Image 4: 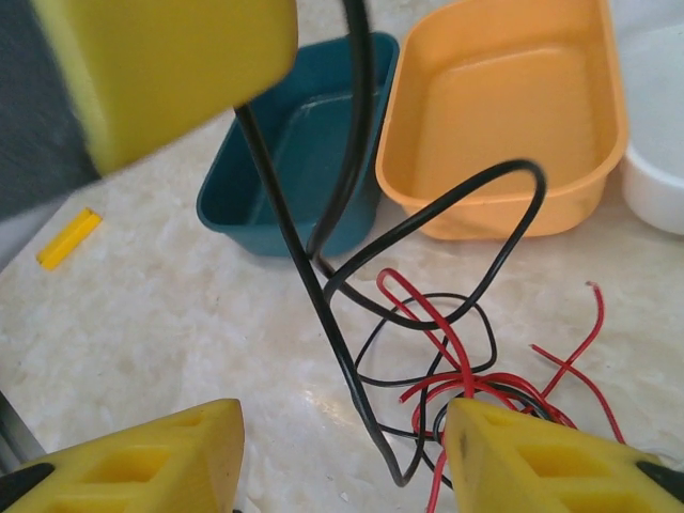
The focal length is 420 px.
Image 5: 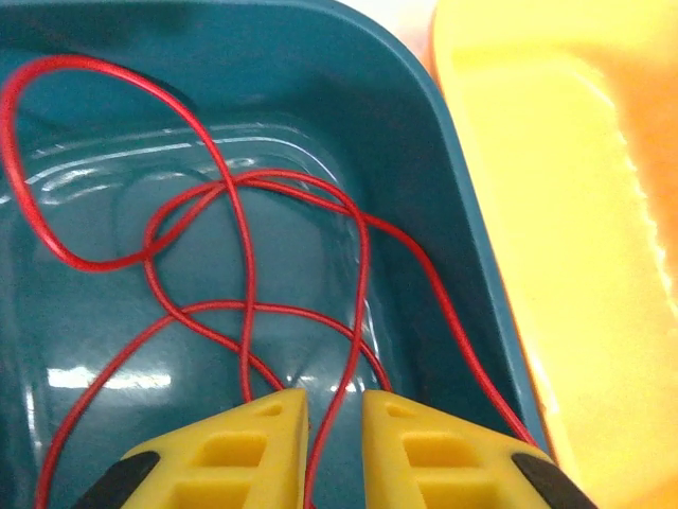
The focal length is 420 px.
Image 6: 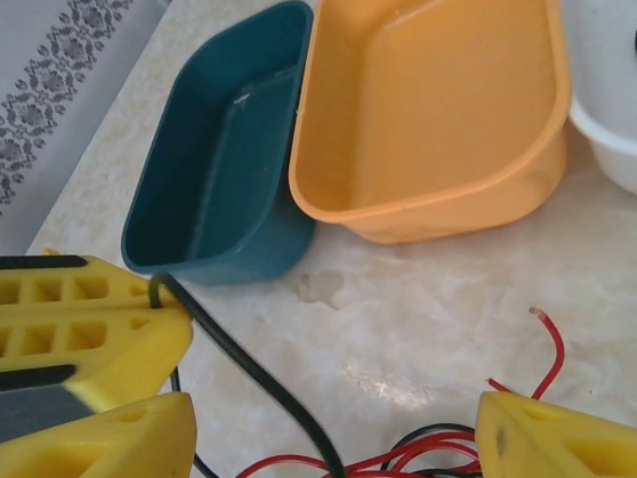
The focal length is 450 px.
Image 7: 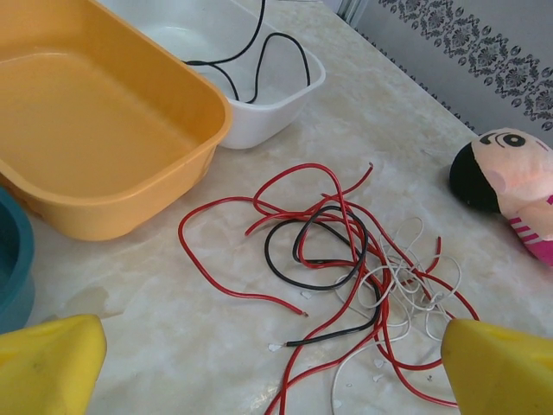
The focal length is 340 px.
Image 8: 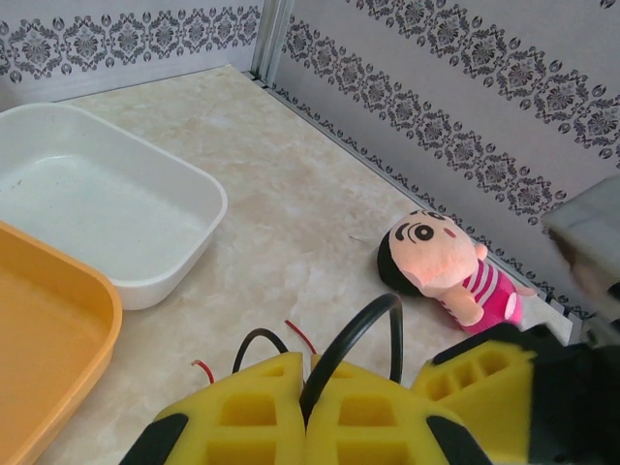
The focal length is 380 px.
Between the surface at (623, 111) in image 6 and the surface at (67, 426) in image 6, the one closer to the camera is the surface at (67, 426) in image 6.
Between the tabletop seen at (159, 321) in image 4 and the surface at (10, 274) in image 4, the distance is 31.4cm.
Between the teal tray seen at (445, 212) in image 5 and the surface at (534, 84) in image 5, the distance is 13.8cm.
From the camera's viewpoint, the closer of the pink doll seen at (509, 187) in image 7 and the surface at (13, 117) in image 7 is the surface at (13, 117) in image 7.
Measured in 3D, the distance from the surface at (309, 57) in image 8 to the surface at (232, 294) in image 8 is 50.4cm.
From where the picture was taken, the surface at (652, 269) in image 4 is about 27.0cm away.
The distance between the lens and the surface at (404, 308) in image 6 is 27.6cm.
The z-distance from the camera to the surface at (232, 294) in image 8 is 39.6cm.
